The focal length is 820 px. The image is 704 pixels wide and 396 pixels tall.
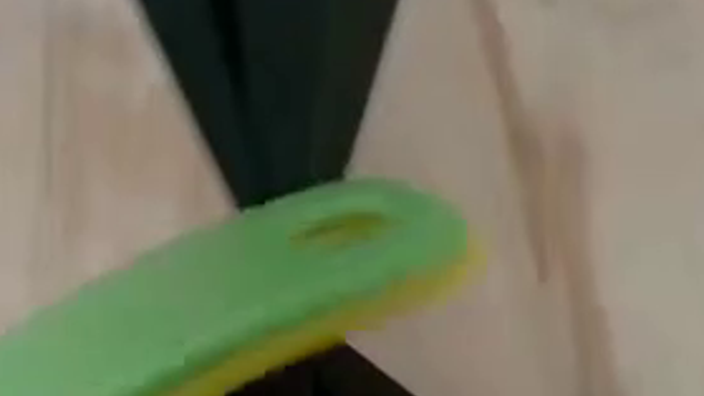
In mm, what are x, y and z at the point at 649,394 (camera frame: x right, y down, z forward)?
(51, 35, 150)

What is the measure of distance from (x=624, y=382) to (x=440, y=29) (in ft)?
0.259

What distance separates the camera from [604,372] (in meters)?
0.151

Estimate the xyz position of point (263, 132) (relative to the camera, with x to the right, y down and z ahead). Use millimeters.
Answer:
(-11, -8, 98)

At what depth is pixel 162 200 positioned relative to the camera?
161 mm

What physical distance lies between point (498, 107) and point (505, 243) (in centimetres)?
2.9

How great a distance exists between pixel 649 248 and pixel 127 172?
4.00 inches

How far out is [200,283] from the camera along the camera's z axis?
90mm

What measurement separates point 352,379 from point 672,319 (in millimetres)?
86

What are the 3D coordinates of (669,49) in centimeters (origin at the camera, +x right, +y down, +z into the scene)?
(6.3, -3.0, 17.7)

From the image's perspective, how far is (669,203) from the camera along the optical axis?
0.539 ft

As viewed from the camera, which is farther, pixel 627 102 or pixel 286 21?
pixel 627 102

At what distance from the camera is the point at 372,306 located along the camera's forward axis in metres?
0.091

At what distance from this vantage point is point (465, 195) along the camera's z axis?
0.163 m

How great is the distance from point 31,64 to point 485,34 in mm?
97

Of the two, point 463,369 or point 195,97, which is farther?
point 463,369

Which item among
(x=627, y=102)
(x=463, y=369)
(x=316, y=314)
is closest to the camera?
(x=316, y=314)

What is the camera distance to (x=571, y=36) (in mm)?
178

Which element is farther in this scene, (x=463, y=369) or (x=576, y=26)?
(x=576, y=26)

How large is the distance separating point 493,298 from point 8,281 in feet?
0.306

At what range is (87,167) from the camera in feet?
0.535

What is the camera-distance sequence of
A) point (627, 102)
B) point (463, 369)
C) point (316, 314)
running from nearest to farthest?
1. point (316, 314)
2. point (463, 369)
3. point (627, 102)

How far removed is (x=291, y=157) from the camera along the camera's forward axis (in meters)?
0.099
